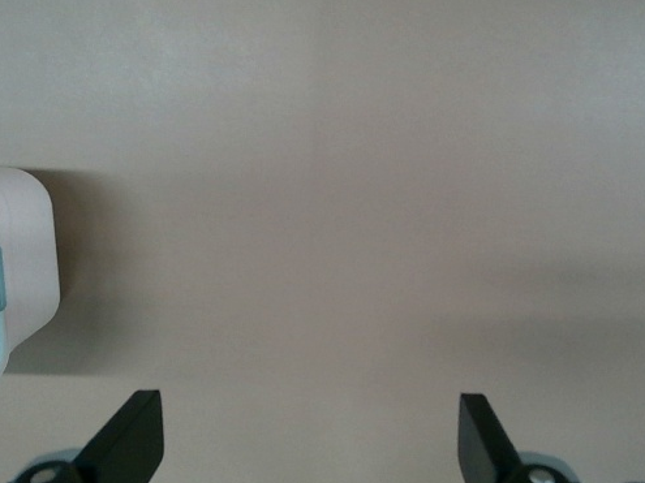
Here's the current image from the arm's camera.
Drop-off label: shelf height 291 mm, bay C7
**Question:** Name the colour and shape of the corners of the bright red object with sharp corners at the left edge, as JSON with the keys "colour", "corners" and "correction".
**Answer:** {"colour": "white", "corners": "rounded", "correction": "The object at the left edge is mostly white with rounded corners, not bright red with sharp ones."}

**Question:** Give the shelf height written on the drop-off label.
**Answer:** 291 mm

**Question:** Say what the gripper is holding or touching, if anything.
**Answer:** Nothing

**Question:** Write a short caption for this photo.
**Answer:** Open gripper over a mostly bare surface

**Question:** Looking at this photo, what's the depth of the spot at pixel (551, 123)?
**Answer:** The spot at pixel (551, 123) has a depth from the camera of 546 millimetres.

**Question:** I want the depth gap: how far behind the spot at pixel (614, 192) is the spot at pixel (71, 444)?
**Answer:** The depth of the spot at pixel (71, 444) exceeds that of the spot at pixel (614, 192) by 122 millimetres.

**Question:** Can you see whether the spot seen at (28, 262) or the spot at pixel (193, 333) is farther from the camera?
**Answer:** Between the spot at pixel (193, 333) and the spot seen at (28, 262), the one that lies farther from the camera is the spot at pixel (193, 333).

